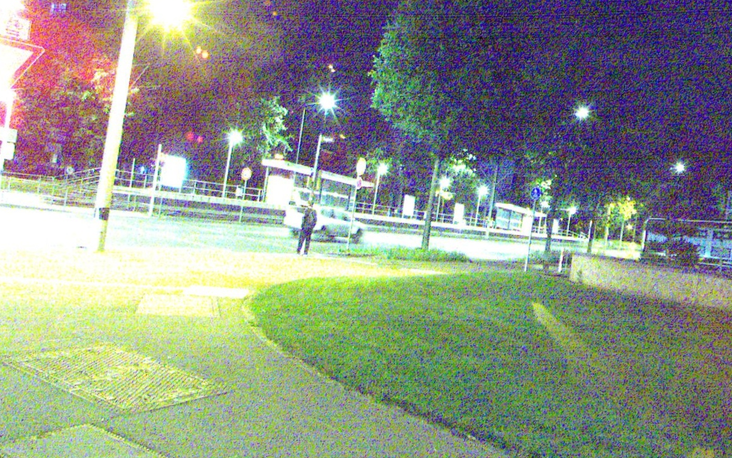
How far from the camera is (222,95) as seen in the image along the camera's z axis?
5823 centimetres

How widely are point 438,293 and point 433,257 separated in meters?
15.1

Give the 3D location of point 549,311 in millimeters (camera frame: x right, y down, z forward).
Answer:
(2046, 882, 6745)

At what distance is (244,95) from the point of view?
184 ft

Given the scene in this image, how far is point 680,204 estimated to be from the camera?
45.1 ft

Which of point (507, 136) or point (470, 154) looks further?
point (470, 154)

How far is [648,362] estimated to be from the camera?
5.41 m

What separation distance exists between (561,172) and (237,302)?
28.9 meters

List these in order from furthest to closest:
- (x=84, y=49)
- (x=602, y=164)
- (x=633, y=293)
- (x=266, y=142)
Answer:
(x=266, y=142)
(x=84, y=49)
(x=602, y=164)
(x=633, y=293)

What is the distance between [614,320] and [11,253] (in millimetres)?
11021

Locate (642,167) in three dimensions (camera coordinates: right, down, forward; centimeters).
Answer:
(2000, -428, 4333)

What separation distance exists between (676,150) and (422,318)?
58.6 m

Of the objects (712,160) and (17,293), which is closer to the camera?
(17,293)

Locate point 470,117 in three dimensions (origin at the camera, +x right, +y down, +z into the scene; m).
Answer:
(3.92, -4.00, 22.87)

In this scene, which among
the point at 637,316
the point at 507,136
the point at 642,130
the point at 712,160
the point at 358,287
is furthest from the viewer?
the point at 712,160

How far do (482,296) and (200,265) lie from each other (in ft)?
24.1

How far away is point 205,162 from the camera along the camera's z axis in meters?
59.7

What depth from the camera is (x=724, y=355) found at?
5.51 m

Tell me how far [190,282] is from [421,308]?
461cm

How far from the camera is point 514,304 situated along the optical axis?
7.11m

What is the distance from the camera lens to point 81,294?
27.3 ft

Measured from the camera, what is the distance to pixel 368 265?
18428 mm
